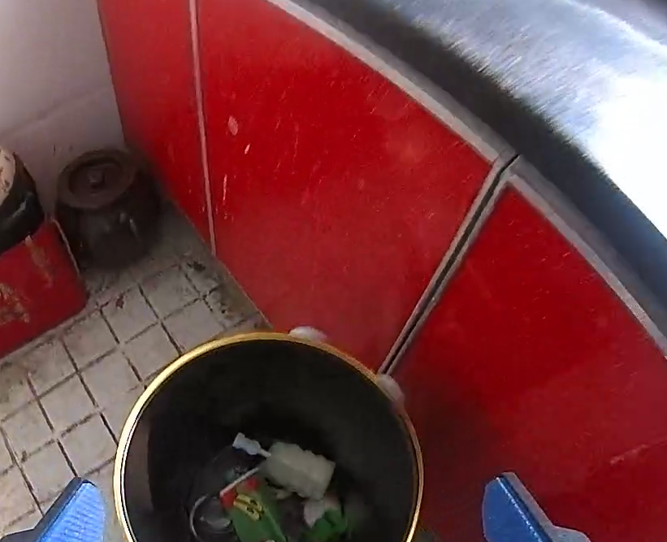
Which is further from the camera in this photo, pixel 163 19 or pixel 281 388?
pixel 163 19

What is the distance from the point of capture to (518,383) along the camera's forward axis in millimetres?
364

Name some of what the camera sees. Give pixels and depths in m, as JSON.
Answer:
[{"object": "trash bin", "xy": [270, 467], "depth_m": 0.538}]

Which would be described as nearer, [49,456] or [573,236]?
[573,236]

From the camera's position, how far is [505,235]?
31.0 cm

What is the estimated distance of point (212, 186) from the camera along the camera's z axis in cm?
72.5

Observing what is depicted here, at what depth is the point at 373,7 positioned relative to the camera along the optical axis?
0.248 metres

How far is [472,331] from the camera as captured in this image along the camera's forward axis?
0.389 meters

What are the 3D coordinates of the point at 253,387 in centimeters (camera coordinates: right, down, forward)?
(-7.8, 11.4, 47.9)

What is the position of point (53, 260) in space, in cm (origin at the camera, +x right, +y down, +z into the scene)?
(-49.4, -3.2, 78.8)

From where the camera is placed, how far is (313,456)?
554 millimetres

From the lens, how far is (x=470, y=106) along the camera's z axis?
0.773ft

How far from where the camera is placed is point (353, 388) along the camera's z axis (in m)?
0.429

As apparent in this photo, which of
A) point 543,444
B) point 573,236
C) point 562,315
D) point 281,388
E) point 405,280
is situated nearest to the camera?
point 573,236

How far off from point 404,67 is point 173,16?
374mm

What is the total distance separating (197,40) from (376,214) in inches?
11.87

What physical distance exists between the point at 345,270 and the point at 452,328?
14.6 centimetres

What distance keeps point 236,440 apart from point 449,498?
0.908ft
